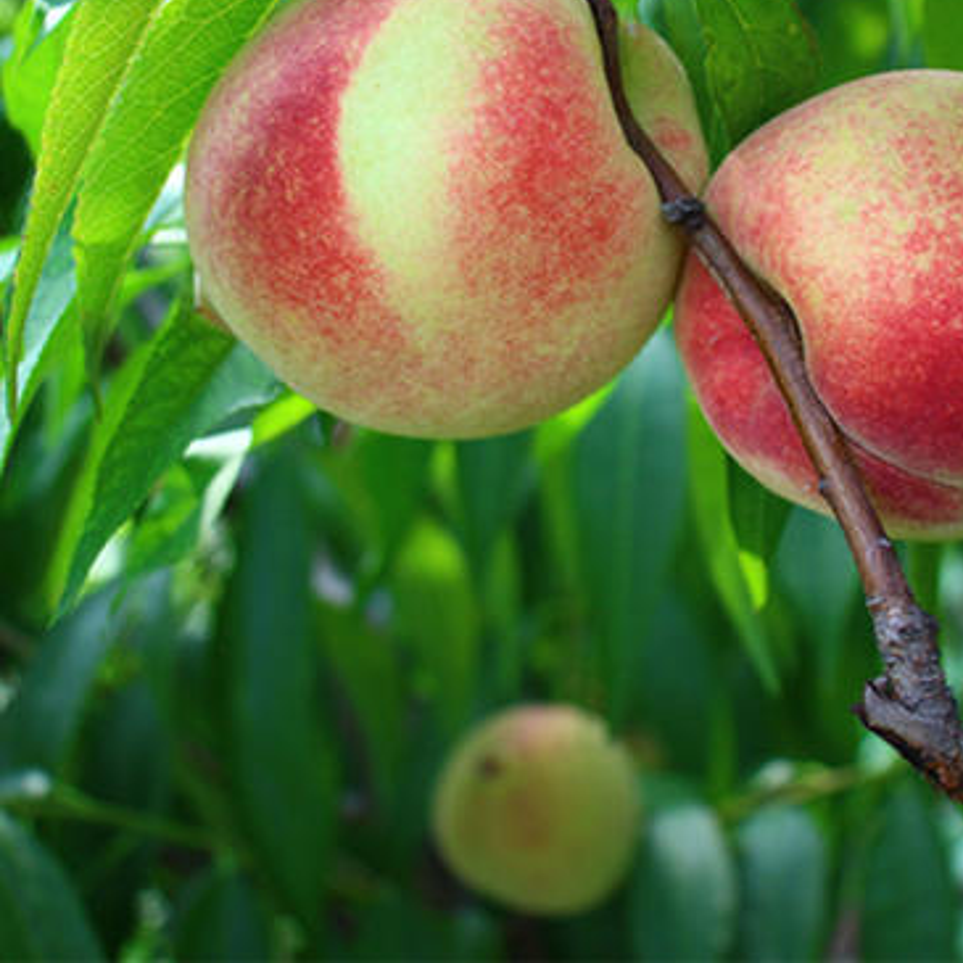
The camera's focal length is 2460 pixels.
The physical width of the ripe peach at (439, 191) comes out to 7.1 cm.
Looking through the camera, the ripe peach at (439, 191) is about 35.4 cm away.
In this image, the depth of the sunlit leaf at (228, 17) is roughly 37.4 cm.
